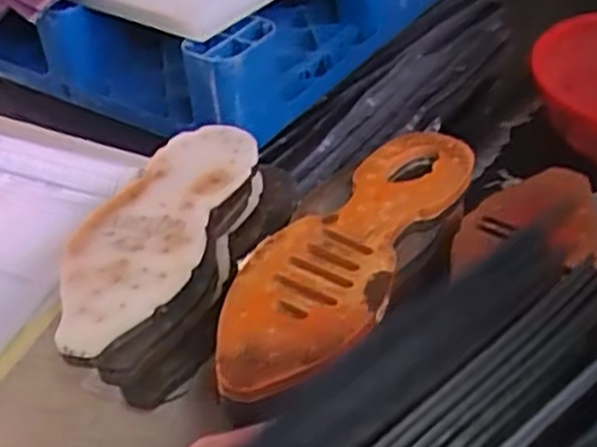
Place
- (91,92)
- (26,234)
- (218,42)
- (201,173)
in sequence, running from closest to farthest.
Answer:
(201,173) → (26,234) → (218,42) → (91,92)

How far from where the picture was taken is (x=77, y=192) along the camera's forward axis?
0.846 metres

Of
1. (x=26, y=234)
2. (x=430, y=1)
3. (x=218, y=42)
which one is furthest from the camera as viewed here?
(x=430, y=1)

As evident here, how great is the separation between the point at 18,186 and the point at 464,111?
913 millimetres

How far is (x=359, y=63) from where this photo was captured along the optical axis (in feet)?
3.761

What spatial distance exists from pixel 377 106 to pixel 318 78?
22.7cm

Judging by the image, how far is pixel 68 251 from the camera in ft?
2.090

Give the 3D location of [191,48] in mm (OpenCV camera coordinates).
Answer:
(-124, -203, 935)

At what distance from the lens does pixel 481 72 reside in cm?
156.0

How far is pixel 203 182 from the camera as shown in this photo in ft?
2.239

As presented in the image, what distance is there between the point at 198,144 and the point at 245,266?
0.664 feet

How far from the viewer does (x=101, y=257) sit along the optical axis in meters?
0.616

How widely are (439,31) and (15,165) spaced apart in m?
0.766

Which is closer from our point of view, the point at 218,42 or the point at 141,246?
the point at 141,246

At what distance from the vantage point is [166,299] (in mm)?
590

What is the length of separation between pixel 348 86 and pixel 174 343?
636mm

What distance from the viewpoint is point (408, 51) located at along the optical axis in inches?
50.42

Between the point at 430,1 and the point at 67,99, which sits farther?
the point at 430,1

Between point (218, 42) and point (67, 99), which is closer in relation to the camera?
point (218, 42)

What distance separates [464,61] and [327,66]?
45.7 centimetres

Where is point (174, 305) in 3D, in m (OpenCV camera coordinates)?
(-0.091, 0.060, 0.592)

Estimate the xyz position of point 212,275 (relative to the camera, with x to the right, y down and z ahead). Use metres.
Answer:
(-0.068, 0.041, 0.638)

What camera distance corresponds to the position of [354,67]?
44.94 inches
